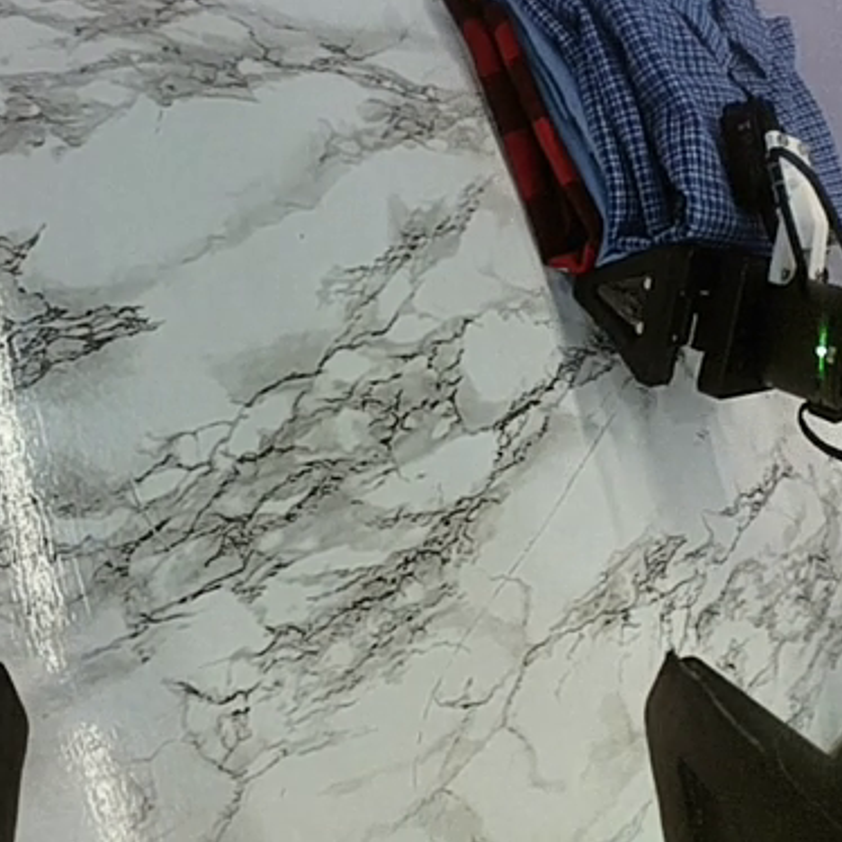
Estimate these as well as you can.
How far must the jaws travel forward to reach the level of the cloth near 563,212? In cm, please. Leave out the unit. 31.7
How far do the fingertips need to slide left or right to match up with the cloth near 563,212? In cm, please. right: 12.3
